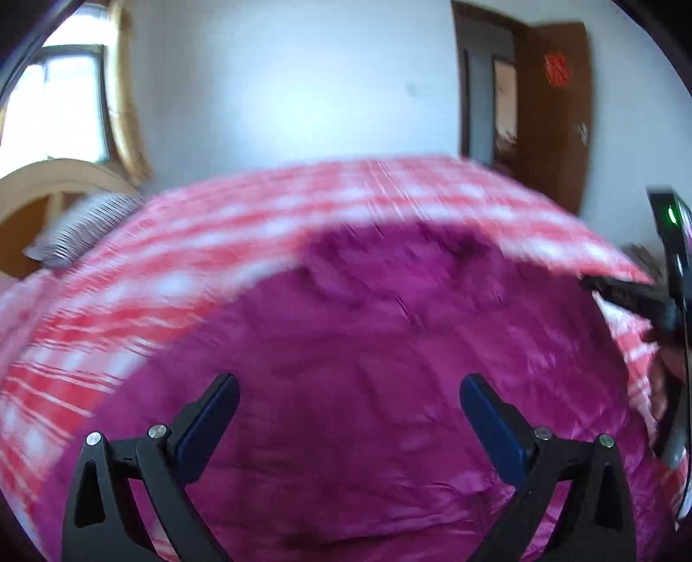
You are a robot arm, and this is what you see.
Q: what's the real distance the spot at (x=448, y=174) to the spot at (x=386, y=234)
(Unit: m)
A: 0.630 metres
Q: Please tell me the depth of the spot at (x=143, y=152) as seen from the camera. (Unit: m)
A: 1.115 metres
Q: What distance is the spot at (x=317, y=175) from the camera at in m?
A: 0.833 metres
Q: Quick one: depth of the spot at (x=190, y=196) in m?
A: 0.880 metres
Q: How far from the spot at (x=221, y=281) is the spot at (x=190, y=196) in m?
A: 0.777 metres
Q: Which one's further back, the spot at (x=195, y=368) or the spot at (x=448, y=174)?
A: the spot at (x=448, y=174)
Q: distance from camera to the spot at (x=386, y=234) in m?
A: 0.308 metres
